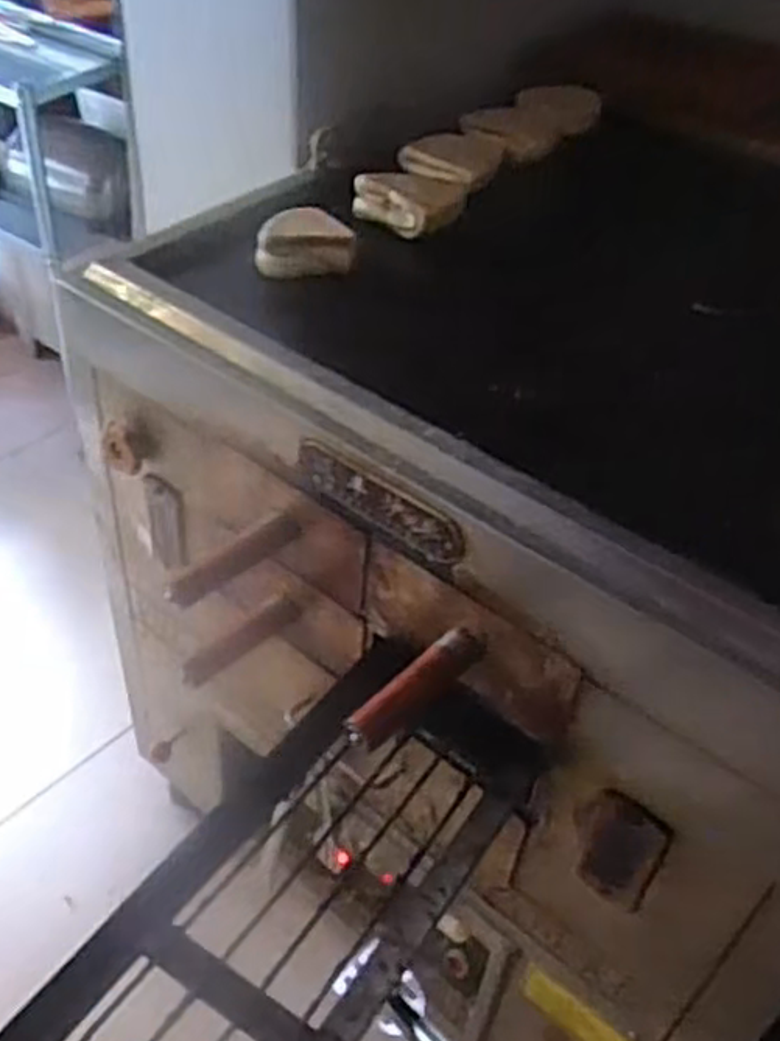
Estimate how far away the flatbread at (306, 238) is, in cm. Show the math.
Opposite edges: (256, 242), (357, 242)
Actual size ≈ 9.9 cm
Apparent size = 357 - 256 = 101 px
Focal length ≈ 1010 px
Depth = focal length × actual size / apparent size = 1010 × 9.9 / 101 = 99.0 cm
